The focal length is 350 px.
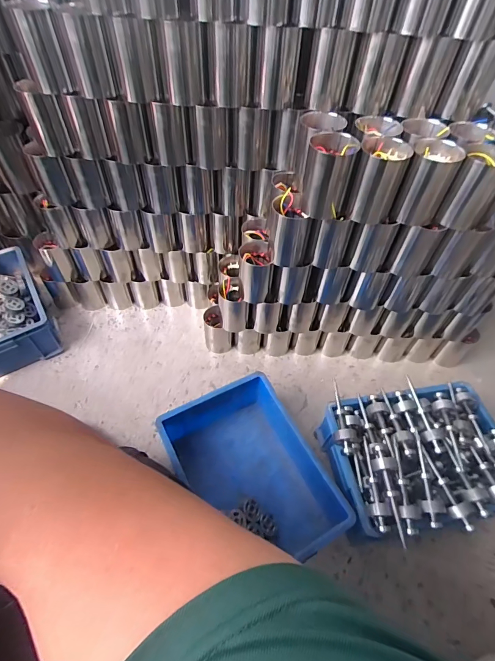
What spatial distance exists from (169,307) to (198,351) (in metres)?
0.226

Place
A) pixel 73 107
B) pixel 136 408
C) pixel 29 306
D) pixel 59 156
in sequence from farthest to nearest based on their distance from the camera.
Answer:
1. pixel 29 306
2. pixel 136 408
3. pixel 59 156
4. pixel 73 107

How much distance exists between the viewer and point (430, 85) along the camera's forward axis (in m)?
0.692

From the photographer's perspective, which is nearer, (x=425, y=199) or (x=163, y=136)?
(x=425, y=199)

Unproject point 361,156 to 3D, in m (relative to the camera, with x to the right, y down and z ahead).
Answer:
(0.206, -0.314, 0.632)

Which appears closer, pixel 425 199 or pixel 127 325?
pixel 425 199

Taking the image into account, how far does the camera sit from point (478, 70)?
0.664 metres

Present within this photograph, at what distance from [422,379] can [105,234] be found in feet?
3.494

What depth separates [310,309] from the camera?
0.980 m

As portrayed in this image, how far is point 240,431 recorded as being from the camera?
937 millimetres

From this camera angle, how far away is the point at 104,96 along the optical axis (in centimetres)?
72.9

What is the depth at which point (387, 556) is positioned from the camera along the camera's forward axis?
0.796 m

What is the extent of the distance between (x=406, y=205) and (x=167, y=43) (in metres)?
0.549

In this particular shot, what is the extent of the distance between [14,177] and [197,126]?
2.305 feet

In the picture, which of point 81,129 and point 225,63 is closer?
point 225,63

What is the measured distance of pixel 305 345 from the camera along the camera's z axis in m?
1.116

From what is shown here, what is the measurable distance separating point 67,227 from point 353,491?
1031 mm

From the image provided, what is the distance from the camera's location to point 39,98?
29.76 inches

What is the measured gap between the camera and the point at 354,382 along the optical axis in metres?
1.079

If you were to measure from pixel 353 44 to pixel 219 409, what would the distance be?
0.820 metres

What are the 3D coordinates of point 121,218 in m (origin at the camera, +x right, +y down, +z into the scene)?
(-0.353, -0.313, 0.982)

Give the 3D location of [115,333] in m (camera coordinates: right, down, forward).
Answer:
(-0.444, 0.011, 1.180)

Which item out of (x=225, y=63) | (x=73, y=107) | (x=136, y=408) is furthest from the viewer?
(x=136, y=408)
